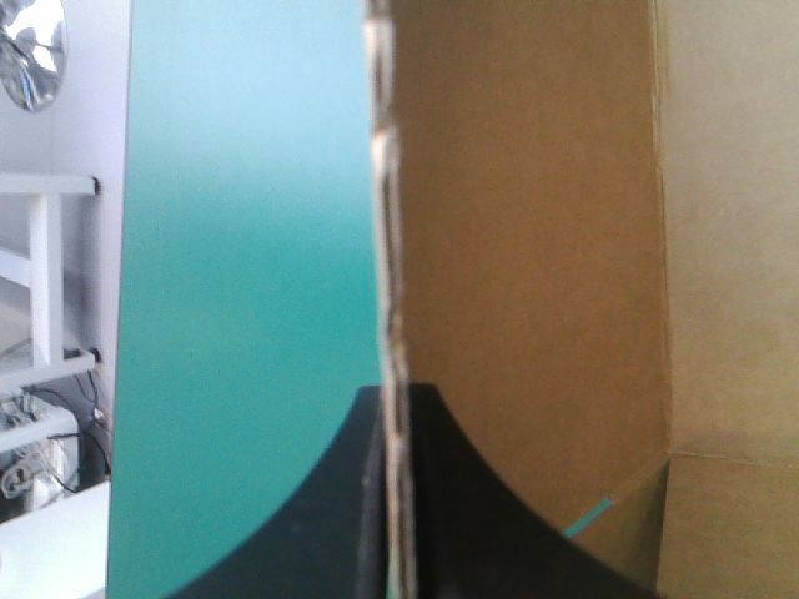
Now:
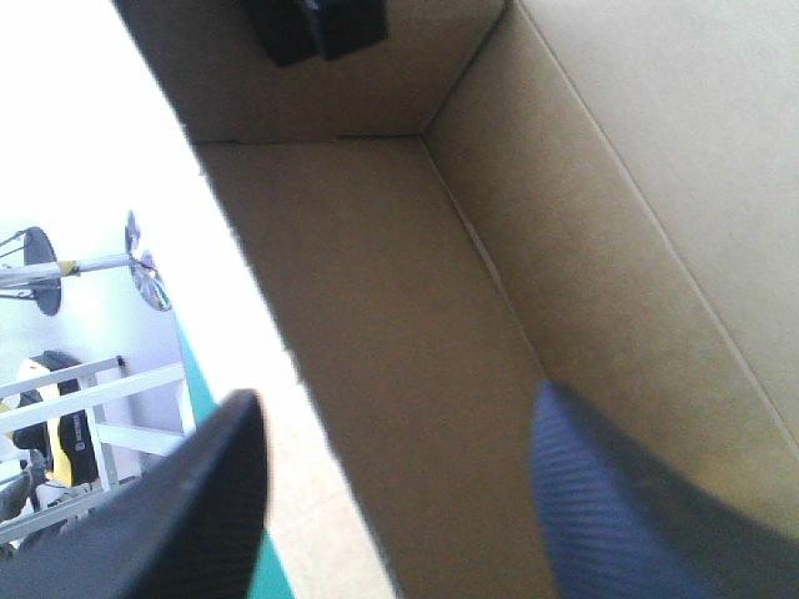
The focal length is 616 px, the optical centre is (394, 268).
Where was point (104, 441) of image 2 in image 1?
out of view
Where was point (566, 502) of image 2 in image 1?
on the gripper
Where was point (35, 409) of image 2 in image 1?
out of view
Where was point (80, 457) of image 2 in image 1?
out of view
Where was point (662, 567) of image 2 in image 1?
on the gripper
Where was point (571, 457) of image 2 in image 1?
on the gripper
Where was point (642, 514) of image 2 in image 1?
on the gripper
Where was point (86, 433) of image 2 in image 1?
out of view
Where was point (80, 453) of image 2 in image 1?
out of view
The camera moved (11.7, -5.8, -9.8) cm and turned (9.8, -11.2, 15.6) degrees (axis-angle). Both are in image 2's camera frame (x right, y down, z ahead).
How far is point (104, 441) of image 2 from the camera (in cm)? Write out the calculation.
In image 1: out of view, so can't triangulate
Depth ≈ 304.9 cm
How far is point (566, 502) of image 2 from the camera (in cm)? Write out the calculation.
In image 1: it moves with the camera, so can't triangulate
Depth ≈ 9.8 cm
